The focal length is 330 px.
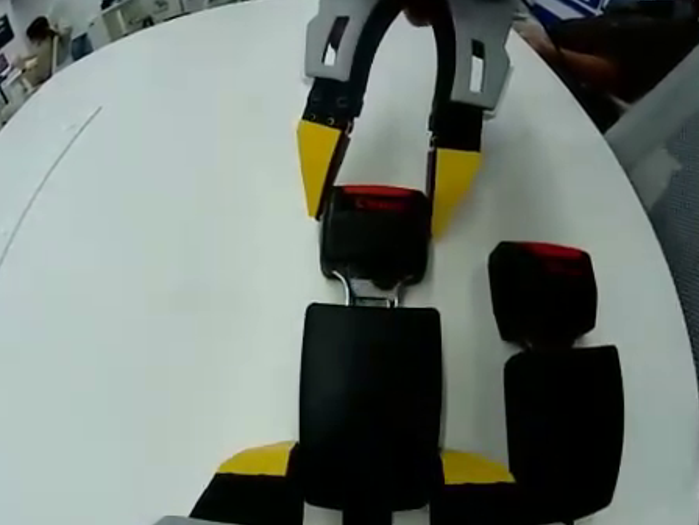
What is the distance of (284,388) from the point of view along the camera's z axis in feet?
0.449

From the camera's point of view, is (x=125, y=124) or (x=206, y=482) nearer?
(x=206, y=482)

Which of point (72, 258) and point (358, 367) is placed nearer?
point (358, 367)

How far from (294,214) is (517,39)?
0.477 meters

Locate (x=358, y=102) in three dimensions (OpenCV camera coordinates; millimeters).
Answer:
(4, -80, 153)

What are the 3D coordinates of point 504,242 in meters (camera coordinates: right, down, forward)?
(0.074, -0.010, 0.147)

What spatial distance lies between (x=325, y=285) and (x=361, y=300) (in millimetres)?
21

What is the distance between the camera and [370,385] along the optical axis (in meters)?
0.111

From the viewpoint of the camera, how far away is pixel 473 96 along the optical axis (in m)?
0.138

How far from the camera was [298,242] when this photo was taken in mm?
175

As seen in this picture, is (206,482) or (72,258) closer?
(206,482)

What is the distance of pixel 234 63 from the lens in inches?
11.74

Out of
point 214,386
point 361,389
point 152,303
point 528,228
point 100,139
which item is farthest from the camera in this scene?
point 100,139

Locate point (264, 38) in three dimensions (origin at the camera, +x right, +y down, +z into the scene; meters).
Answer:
(-0.107, -0.283, 0.337)

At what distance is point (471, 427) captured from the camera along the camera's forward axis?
0.127 m

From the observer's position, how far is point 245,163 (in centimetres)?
20.9

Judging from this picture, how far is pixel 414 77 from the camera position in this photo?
274 millimetres

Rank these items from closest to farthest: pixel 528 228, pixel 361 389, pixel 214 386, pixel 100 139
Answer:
pixel 361 389, pixel 214 386, pixel 528 228, pixel 100 139

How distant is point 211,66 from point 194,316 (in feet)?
0.973

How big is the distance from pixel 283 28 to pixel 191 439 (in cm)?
45.6

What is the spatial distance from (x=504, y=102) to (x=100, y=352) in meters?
0.366

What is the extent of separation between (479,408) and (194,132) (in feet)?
0.890

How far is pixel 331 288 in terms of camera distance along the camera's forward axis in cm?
16.2
